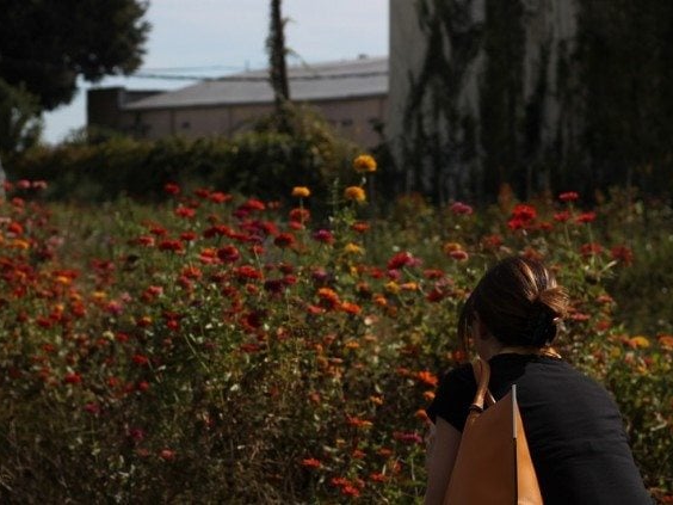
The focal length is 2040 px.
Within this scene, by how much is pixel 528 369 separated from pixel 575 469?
0.27 meters

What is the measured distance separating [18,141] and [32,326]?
3945cm

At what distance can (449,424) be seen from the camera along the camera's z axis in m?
4.55

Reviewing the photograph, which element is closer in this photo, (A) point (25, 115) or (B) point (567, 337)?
(B) point (567, 337)

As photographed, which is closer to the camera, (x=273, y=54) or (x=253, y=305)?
(x=253, y=305)

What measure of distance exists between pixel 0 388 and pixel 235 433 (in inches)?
87.1

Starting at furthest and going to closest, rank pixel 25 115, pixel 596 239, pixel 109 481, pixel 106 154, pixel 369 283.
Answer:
pixel 25 115 > pixel 106 154 > pixel 596 239 > pixel 369 283 > pixel 109 481

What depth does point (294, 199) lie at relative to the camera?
30154 millimetres

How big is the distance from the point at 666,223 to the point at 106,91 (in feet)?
158

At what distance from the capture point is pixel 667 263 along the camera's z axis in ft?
53.0

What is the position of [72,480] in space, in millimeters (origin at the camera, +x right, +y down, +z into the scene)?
(-1019, 879, 7847)

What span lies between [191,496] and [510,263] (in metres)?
2.94

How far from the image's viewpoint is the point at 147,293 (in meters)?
8.48

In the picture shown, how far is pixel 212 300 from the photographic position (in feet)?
26.1

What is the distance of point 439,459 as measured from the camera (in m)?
4.55

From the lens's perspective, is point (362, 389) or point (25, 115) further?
point (25, 115)

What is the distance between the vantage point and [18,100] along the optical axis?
4923 centimetres

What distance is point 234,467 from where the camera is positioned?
7295 mm

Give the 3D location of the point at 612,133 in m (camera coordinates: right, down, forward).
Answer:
(3.41, -1.47, 25.10)

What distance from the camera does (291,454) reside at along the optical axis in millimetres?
7552

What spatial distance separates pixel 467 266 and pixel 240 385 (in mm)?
1635

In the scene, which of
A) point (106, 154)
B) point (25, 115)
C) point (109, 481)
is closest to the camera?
point (109, 481)

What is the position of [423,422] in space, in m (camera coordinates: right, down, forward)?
(0.33, 0.65, 7.82)
